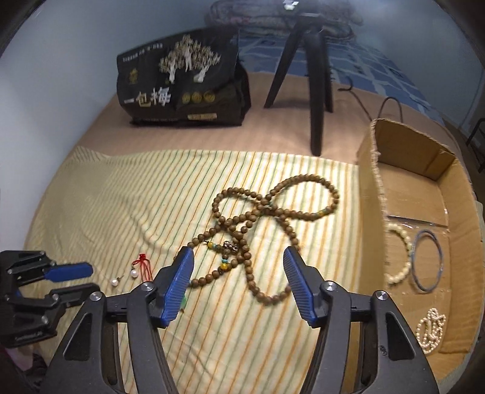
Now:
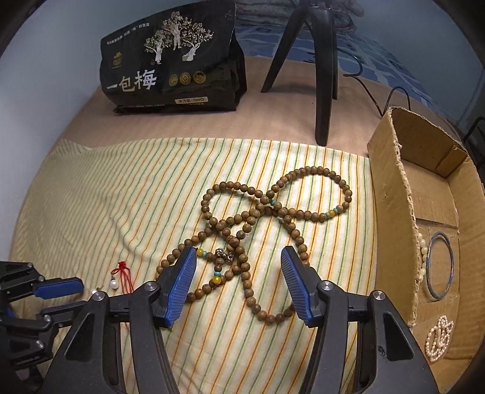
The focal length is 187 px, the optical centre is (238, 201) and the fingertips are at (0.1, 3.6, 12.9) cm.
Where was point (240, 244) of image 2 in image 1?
[243, 237]
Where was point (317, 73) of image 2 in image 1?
[310, 92]
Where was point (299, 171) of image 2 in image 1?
[294, 179]
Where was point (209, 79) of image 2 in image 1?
[217, 98]
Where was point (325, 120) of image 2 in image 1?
[318, 133]
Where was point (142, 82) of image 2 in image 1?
[158, 98]
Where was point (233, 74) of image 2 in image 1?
[239, 92]
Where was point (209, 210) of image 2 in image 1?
[219, 210]
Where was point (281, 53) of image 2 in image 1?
[281, 73]
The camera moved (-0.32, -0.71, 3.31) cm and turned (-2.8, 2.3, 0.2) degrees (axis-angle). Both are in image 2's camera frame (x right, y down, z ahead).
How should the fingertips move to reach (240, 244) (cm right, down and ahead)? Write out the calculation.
In image 1: (243, 237)
Lens distortion: too large to triangulate
Estimated depth ≈ 14.0 cm
Right of the camera = (x - centre x) · depth / focal length = (240 - 238) · 14.0 / 187 = 0.1 cm
Down from the camera = (y - centre y) · depth / focal length = (244 - 201) · 14.0 / 187 = 3.2 cm
Offset = (right, down, depth) - fingertips = (0.1, 3.2, 14.0) - (0.1, 3.6, 12.9) = (0.0, -0.4, 1.1) cm
Between the fingers? maybe
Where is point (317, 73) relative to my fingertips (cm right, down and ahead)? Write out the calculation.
In image 1: (310, 92)
Lens distortion: too large to triangulate
Estimated depth ≈ 14.4 cm
Right of the camera ≈ 8.0 cm
Down from the camera ≈ -12.9 cm
Offset = (right, down, depth) - fingertips = (8.0, -12.9, 14.4) - (0.1, 3.6, 12.9) = (7.9, -16.5, 1.5) cm
Between the fingers? no
